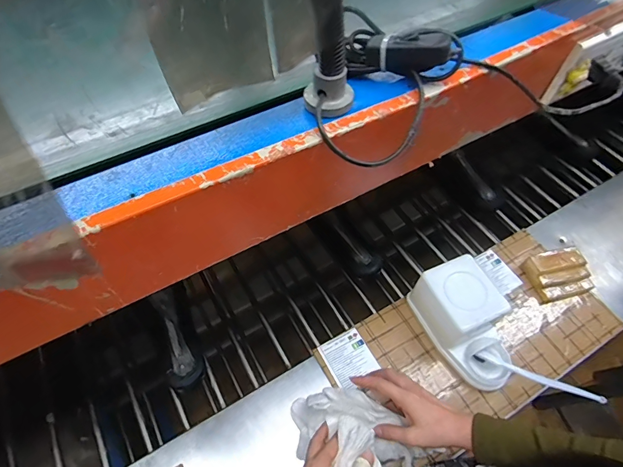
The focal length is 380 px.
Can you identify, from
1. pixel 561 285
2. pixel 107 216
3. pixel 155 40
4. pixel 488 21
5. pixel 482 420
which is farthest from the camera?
pixel 561 285

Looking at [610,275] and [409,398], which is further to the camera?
[610,275]

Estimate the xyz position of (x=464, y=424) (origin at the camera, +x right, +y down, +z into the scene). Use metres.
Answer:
(0.191, 0.238, 0.480)

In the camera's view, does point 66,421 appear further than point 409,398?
Yes

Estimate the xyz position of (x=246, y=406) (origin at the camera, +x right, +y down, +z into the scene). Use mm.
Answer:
(-104, 277, 609)

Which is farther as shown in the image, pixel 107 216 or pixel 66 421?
pixel 66 421

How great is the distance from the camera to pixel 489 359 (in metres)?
0.612

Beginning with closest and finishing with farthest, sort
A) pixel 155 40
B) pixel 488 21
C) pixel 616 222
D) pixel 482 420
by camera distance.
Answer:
pixel 155 40 < pixel 488 21 < pixel 482 420 < pixel 616 222

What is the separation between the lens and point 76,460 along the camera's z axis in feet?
2.327

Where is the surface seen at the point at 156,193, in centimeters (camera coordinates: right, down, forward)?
(-9.8, -2.5, 23.7)

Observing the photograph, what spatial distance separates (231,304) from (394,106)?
2.715 ft

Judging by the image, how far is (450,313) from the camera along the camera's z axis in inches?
22.92

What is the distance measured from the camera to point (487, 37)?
1.178ft

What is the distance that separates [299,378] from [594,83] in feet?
1.800

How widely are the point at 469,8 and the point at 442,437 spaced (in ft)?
1.573

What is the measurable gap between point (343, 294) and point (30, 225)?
0.888 meters

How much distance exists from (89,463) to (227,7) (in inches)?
33.98

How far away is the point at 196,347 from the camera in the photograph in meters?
0.663

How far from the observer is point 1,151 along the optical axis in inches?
10.14

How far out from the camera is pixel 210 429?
593 millimetres

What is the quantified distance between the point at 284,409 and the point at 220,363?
1.232ft

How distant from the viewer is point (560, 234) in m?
0.816

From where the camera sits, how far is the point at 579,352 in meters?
0.661
